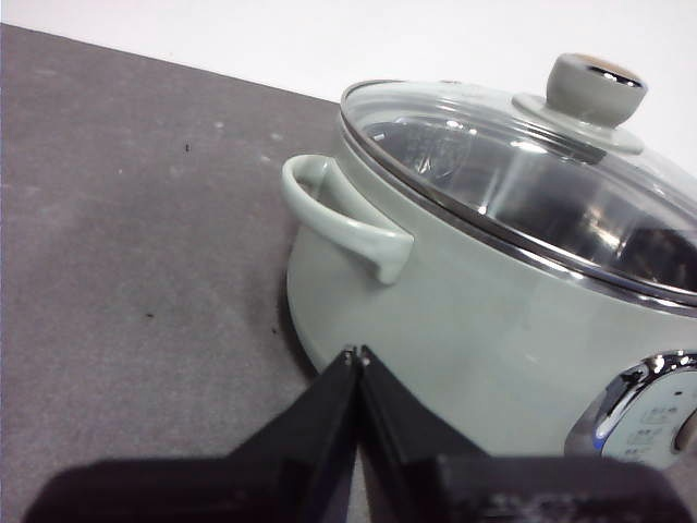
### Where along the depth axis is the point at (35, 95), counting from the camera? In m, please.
Maybe 0.49 m.

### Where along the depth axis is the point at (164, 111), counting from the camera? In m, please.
Maybe 0.54 m.

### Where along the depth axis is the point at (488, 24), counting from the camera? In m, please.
Maybe 0.75 m.

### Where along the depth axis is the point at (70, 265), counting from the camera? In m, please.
Maybe 0.31 m.

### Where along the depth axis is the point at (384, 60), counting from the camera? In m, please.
Maybe 0.75 m.

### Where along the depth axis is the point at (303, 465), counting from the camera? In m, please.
Maybe 0.07 m.

